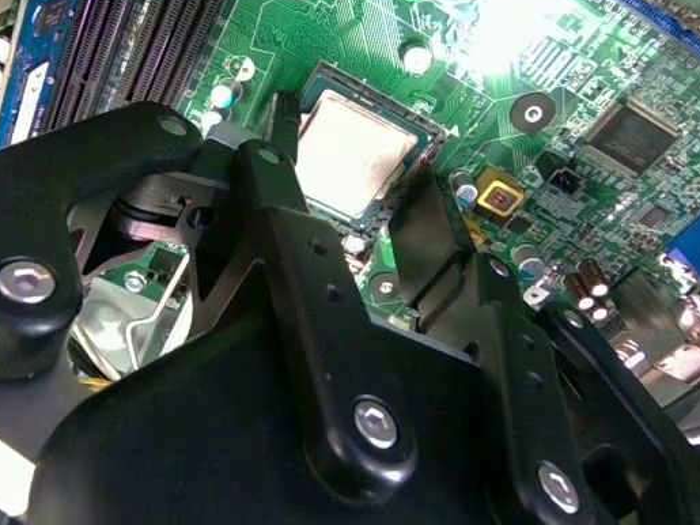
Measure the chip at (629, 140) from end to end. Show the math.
Actual size ≈ 1.7 cm
Edge pixels: (612, 166), (649, 114)
Size in the image = √((649 - 612)² + (166 - 114)²) = 64 px
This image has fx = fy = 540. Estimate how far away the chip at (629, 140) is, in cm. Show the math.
Distance from the camera = focal length × actual size / size in the image = 540 × 1.7 / 64 = 14.3 cm
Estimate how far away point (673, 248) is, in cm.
17.1
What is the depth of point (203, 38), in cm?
14.0
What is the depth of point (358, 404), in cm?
6.5
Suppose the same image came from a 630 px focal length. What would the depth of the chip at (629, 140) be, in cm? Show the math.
Distance from the camera = focal length × actual size / size in the image = 630 × 1.7 / 64 = 16.7 cm
